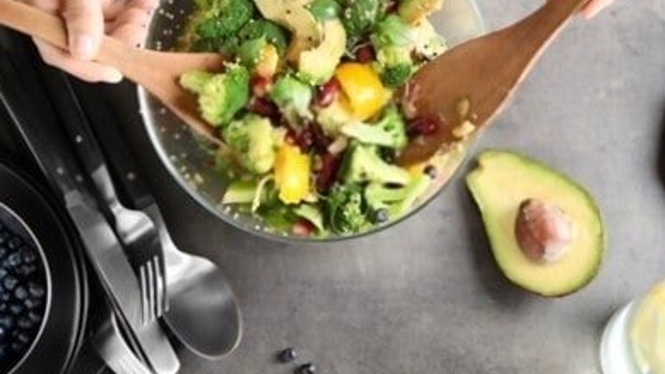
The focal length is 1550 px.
width of the spoon @ [199, 301]? Answer in millimetres. Leave out the unit. 46
distance camera the spoon @ [199, 301]
Answer in millimetres. Leave out the unit. 995
How far apart are the knife @ [77, 204] and the spoon @ [199, 301] in real space, point to point? Answer in millimetres. Leave out the unit. 101
